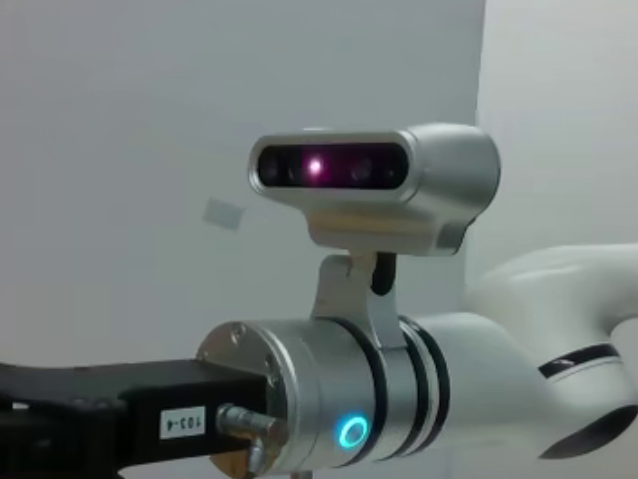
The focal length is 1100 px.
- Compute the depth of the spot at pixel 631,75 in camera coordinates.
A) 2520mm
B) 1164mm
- A) 2520mm
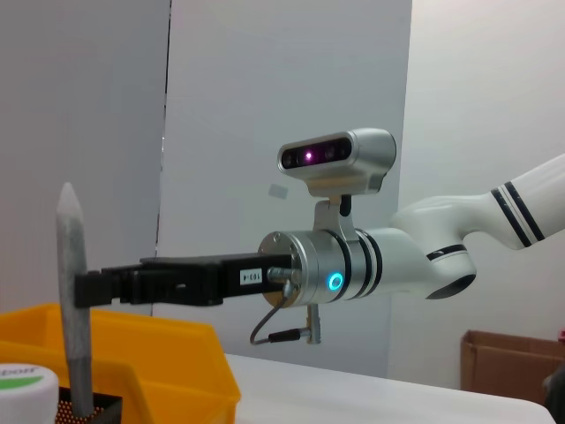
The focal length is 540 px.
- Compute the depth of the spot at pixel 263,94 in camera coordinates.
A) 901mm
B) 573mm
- A) 901mm
